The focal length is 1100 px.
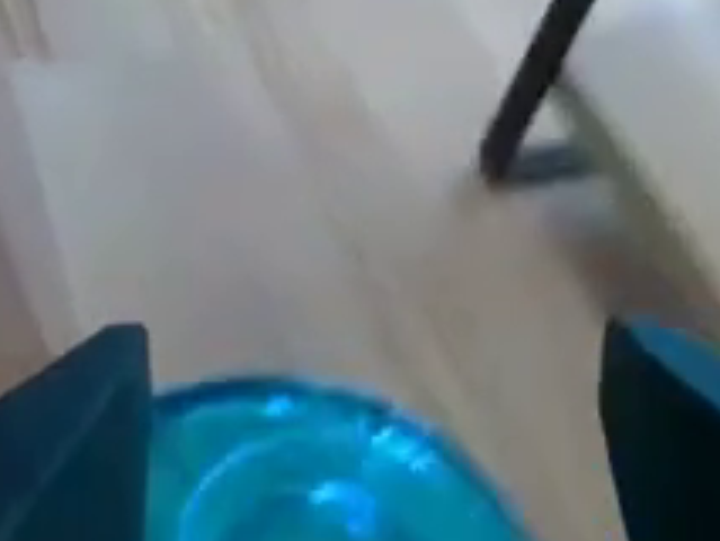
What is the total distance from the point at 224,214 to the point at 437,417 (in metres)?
0.07

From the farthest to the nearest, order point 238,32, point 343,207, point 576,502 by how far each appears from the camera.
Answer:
point 238,32 > point 343,207 > point 576,502

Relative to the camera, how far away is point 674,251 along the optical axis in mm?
237

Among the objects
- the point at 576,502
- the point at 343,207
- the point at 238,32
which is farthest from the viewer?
the point at 238,32

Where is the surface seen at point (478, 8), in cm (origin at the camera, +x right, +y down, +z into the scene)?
(3.5, -7.9, 32.9)

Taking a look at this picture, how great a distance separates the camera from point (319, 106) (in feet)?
0.95

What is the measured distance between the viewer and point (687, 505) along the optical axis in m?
0.09

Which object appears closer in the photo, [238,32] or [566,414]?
[566,414]

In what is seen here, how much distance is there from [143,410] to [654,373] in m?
0.04

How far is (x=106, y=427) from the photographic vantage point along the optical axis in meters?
0.09

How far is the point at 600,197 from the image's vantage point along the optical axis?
295mm

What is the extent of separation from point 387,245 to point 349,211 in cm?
1.2

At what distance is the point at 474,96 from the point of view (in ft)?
1.00

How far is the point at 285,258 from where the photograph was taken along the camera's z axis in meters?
0.26

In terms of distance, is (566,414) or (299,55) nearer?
(566,414)

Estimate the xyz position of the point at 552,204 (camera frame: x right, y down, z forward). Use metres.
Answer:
(0.049, -0.017, 0.289)

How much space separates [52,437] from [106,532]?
1.3 cm

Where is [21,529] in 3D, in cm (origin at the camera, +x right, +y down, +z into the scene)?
(-2.1, 1.6, 6.7)

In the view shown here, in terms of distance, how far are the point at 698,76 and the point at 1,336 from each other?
0.552ft

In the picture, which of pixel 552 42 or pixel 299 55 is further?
pixel 299 55

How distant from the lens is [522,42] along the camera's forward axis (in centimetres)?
32.5

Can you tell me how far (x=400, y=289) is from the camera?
261 millimetres

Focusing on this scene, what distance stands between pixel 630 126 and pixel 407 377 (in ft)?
0.24
